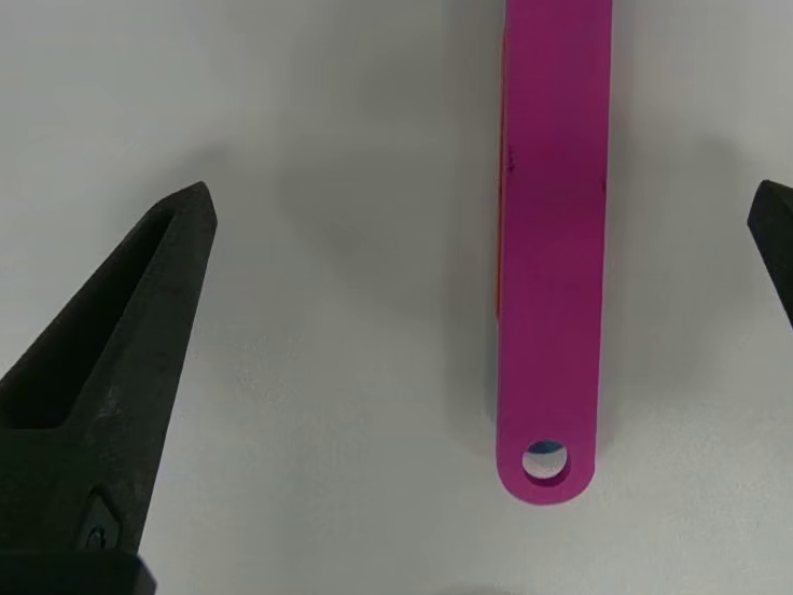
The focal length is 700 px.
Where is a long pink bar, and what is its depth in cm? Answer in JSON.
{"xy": [554, 149], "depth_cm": 13.1}
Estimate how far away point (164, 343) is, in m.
0.098
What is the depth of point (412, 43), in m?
0.143
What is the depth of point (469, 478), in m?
0.151
